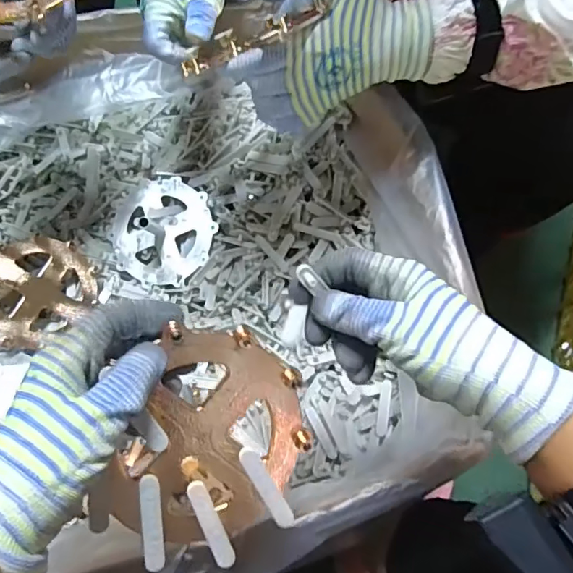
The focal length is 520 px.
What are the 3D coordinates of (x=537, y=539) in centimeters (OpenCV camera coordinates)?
(12.1, 12.2, 28.0)

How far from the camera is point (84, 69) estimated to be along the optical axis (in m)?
0.629

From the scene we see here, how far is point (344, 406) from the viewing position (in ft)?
1.869

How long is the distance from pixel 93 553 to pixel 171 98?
0.522 meters

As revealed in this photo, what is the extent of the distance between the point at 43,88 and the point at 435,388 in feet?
2.002

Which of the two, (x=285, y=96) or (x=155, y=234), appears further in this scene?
(x=155, y=234)

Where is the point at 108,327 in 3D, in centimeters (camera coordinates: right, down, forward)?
(-9.6, 2.1, 26.8)

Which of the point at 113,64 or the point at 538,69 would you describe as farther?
the point at 113,64

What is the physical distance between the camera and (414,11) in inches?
16.37

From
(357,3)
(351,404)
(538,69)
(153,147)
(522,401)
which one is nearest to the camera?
(522,401)

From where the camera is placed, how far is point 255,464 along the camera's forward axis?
305mm

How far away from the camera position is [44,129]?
66.8cm

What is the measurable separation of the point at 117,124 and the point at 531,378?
569mm

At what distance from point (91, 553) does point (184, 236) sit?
1.178ft

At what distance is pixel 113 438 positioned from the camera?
9.47 inches

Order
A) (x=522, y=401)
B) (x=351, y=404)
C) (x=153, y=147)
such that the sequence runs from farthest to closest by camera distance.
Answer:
(x=153, y=147)
(x=351, y=404)
(x=522, y=401)

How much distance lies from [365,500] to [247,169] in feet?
1.251

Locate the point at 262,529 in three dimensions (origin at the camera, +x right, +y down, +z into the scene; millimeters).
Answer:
(-19, 170, 378)

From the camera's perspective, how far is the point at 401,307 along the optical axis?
31.3cm

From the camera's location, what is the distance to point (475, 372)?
0.295 m

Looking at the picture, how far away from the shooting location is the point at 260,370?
31.1 centimetres

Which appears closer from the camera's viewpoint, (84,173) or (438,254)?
(438,254)

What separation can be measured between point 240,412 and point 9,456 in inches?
5.11
